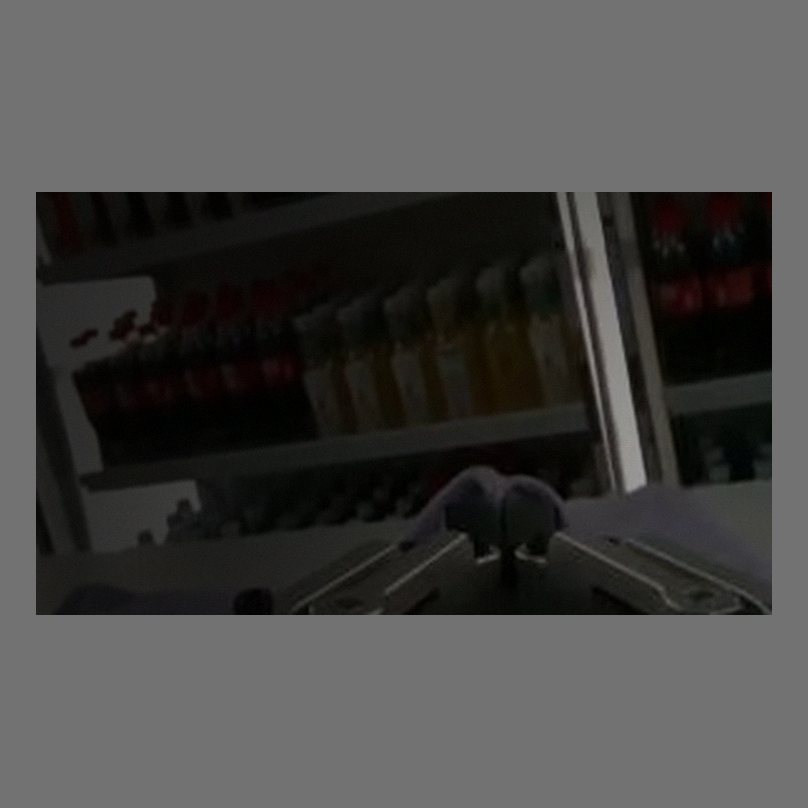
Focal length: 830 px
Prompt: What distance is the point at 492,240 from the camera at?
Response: 4.8 feet

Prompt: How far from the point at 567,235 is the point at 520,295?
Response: 0.7 feet

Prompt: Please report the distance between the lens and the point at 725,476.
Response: 3.8 feet

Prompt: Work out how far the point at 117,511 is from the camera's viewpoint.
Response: 7.7 feet

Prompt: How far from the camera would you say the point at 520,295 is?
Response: 3.9 feet

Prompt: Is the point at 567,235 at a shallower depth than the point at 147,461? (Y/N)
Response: Y

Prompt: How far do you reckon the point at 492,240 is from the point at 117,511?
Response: 4.6 feet

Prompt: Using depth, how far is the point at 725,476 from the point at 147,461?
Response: 3.1 feet

